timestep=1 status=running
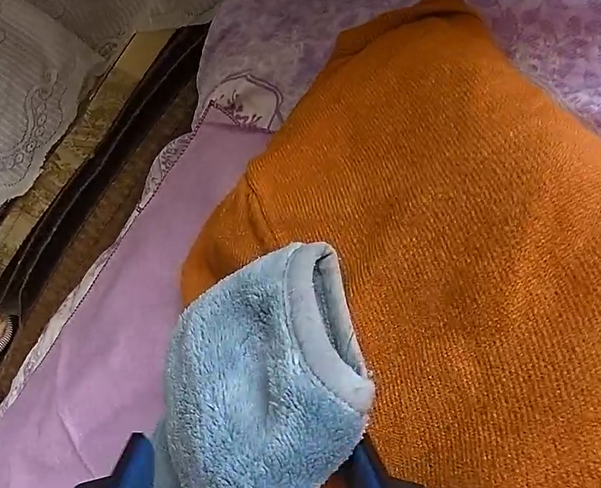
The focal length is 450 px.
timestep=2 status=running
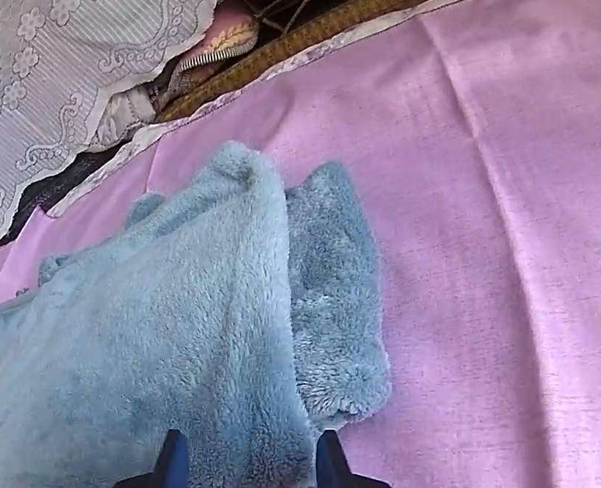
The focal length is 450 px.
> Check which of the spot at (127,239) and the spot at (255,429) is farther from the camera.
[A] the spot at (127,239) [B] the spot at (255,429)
A
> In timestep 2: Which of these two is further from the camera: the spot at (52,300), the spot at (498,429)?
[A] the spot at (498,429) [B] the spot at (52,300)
B
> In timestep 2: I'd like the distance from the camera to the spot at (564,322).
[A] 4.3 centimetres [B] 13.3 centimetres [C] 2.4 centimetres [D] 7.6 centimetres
B
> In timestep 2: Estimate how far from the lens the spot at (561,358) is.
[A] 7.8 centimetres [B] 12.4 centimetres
B
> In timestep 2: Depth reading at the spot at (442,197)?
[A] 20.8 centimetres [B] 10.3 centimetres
A
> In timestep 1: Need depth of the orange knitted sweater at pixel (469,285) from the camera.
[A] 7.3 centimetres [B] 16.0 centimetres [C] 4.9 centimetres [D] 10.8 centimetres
D
